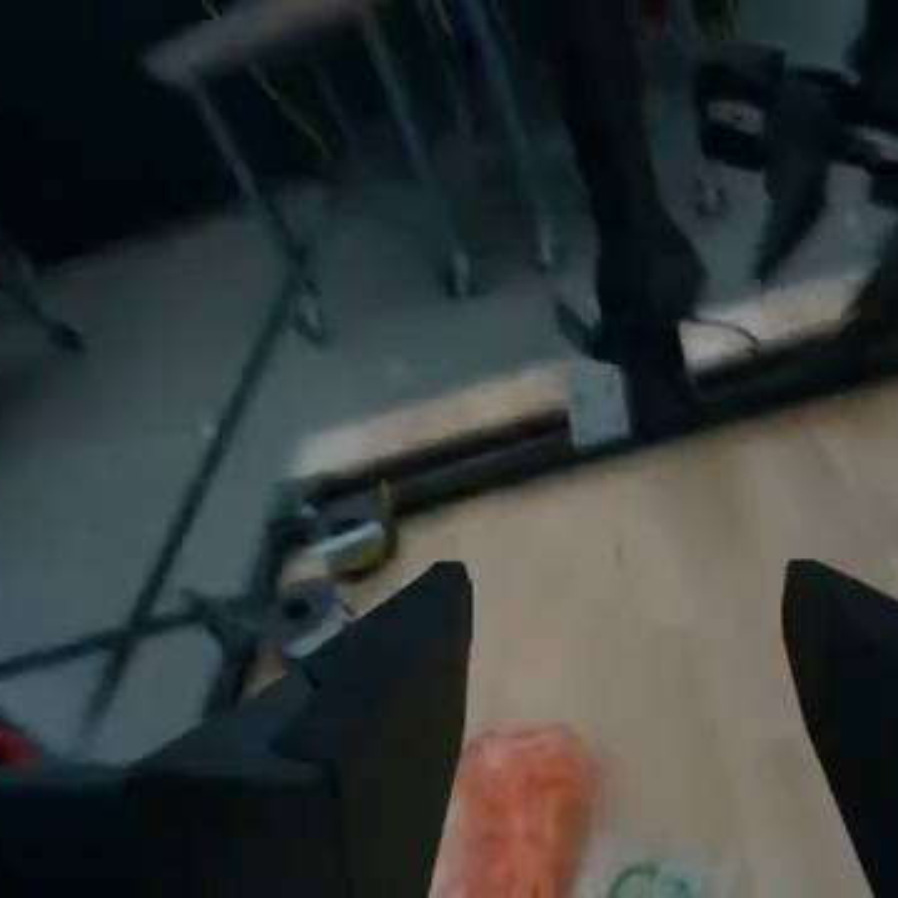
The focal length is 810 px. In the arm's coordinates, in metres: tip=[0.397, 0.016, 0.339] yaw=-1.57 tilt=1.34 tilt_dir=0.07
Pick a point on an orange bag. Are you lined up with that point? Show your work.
Orange bag: at (510, 799)
Spot straight below the gripper: below the image
Gap right in the image ≈ -0.141 m
Gap up in the image ≈ 0.183 m
Image right, in the arm's axes = (cos(yaw), sin(yaw)) = (cos(-1.57), sin(-1.57)) = (0.001, -1.000)
Image up, in the arm's axes = (-sin(yaw), cos(yaw)) = (1.000, 0.001)
Move = gap right × image right + gap up × image up = -0.141 × (0.001, -1.000) + 0.183 × (1.000, 0.001) = (0.183, 0.141) m
Target = tip + move = (0.397, 0.016) + (0.183, 0.141) = (0.580, 0.157) m
Distance to move = √(0.183² + 0.141²) = 0.231 m
Lined up (within 0.02 m)? 0.231 ≥ 0.02, so no
